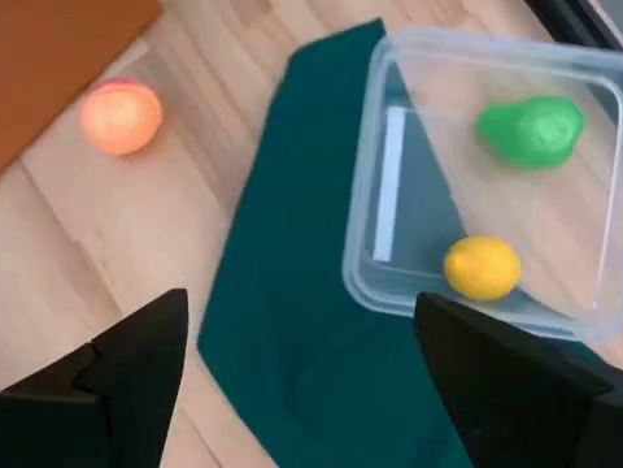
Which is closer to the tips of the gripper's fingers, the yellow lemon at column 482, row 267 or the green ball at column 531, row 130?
yellow lemon

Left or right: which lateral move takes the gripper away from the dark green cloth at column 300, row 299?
left

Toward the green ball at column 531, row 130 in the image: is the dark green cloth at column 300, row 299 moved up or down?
up

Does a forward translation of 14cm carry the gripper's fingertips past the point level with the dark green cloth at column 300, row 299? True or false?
False

